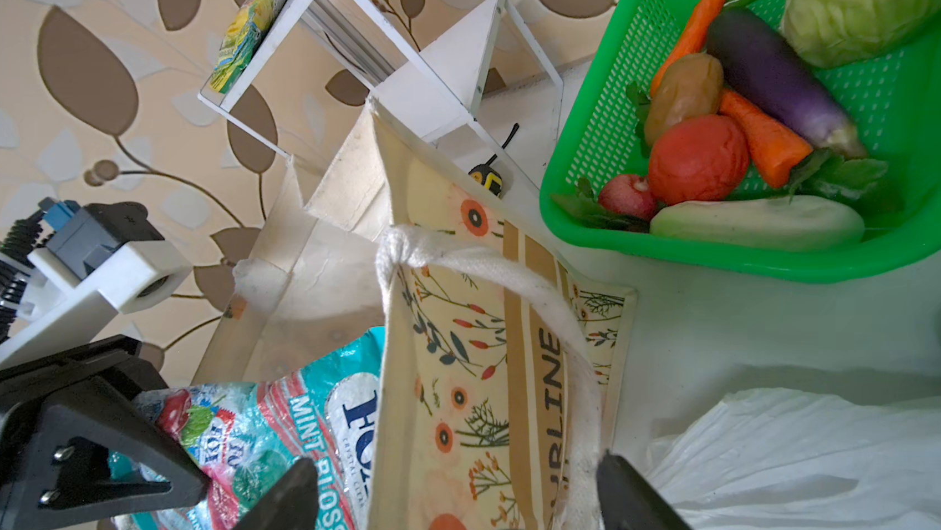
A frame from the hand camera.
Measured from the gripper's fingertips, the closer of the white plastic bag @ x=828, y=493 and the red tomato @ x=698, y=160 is the white plastic bag.
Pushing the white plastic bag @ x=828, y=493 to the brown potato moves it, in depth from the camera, farther
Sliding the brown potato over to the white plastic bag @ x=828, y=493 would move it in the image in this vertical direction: down.
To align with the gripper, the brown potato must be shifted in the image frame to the left.
